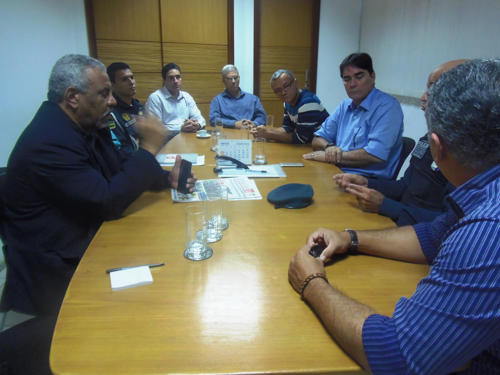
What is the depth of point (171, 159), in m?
2.12
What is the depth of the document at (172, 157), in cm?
204.1
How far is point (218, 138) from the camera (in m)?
2.19
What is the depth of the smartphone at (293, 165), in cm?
203.5
